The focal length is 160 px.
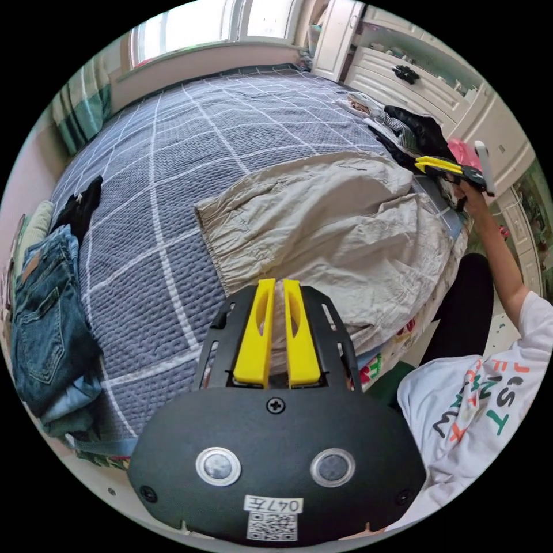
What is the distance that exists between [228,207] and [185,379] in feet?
0.772

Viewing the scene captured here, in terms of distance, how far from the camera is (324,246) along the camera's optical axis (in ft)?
0.678

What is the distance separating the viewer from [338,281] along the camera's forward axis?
20.4 cm

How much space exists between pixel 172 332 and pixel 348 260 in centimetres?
24.1

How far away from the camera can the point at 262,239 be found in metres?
0.197

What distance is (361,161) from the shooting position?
0.310 m

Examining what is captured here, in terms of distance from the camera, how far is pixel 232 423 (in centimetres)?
4.0

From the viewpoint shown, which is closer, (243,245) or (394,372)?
(243,245)

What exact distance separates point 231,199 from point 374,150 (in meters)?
0.497

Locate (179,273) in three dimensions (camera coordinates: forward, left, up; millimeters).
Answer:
(184, 128, 10)

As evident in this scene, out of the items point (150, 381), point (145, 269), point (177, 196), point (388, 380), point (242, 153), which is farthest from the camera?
point (388, 380)

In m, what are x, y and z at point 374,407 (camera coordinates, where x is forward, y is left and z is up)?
(0.042, -0.035, -0.046)

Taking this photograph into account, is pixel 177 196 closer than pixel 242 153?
Yes

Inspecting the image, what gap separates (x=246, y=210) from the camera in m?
0.220

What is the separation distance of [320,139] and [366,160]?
13.5 centimetres

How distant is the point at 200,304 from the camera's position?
0.583 feet

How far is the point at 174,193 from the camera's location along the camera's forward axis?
223mm

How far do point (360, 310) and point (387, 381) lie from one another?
0.392m

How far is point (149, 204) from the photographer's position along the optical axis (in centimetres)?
20.8

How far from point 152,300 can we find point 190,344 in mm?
76

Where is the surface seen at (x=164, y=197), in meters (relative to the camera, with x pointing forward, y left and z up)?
(0.218, 0.201, 0.145)

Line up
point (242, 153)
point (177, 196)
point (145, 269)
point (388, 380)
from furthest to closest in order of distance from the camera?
point (388, 380) → point (242, 153) → point (177, 196) → point (145, 269)

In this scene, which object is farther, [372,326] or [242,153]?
[242,153]
